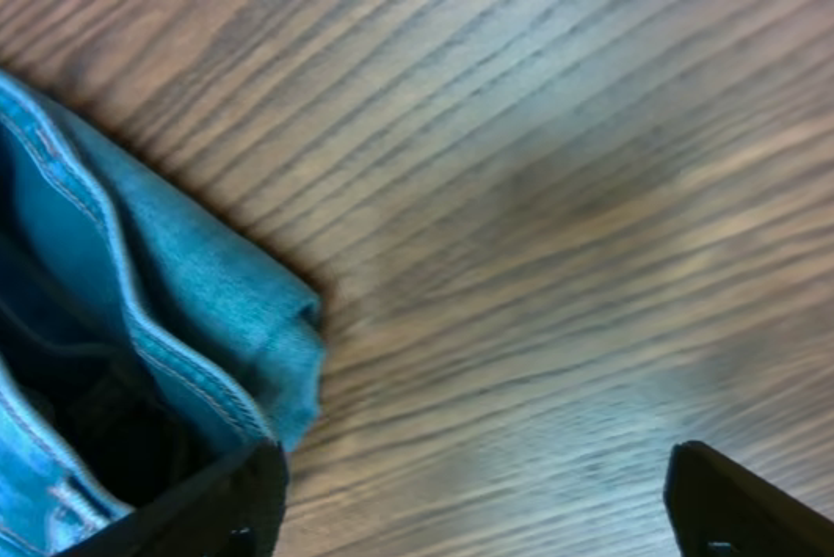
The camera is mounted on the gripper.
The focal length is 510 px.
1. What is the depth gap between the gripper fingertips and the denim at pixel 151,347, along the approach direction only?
3.9 centimeters
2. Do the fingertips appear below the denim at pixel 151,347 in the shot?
yes
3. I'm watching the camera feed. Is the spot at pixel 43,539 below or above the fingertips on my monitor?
below
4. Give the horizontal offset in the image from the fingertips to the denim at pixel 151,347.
8.4 centimeters to the left
